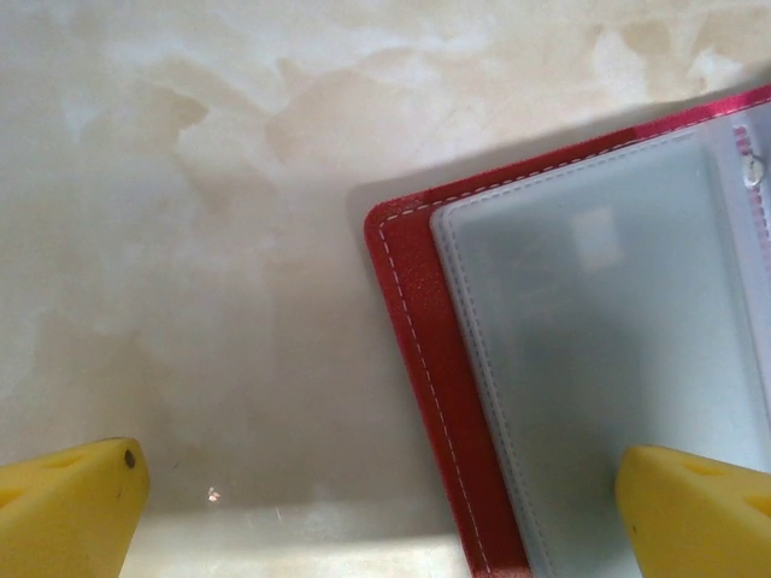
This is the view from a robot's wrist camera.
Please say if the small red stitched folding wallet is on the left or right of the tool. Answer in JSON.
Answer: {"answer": "right"}
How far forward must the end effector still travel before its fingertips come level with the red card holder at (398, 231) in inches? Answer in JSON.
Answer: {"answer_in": 0.9}
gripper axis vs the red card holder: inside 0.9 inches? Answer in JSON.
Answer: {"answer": false}
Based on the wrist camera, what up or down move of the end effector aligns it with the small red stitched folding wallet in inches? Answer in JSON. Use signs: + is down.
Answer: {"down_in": -1.2}
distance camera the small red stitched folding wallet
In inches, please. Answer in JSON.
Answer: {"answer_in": 3.8}
